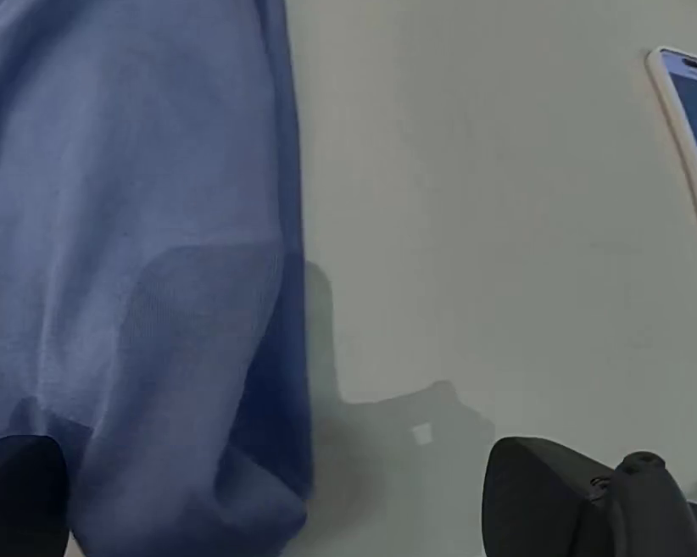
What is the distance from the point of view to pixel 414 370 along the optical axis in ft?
0.477

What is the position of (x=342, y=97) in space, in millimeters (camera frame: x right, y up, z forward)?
(-1, 65, 166)

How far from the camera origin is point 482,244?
6.45 inches

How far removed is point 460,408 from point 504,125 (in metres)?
0.110

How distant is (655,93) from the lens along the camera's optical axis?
0.224m

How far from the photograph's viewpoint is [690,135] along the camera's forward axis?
0.216m

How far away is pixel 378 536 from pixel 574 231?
130 mm

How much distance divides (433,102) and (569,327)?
3.86 inches

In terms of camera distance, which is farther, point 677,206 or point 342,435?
point 677,206

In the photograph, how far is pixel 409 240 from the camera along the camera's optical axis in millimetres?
157

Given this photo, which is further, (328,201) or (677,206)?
(677,206)

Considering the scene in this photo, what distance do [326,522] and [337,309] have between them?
63mm

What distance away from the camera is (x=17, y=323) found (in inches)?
3.69

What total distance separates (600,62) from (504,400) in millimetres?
183

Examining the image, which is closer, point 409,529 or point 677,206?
point 409,529

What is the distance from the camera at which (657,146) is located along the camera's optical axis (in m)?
0.210

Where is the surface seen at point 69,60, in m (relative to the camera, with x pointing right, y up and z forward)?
(-0.085, 0.067, 0.121)

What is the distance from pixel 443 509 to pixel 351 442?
3.7cm

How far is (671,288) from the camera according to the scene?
0.186 metres

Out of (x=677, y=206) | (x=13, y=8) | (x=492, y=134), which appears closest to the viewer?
(x=13, y=8)

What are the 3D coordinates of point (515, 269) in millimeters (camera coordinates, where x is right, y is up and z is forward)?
(59, 2, 165)

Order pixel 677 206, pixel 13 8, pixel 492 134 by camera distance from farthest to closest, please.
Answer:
pixel 677 206
pixel 492 134
pixel 13 8

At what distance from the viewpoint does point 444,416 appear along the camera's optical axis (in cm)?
14.4
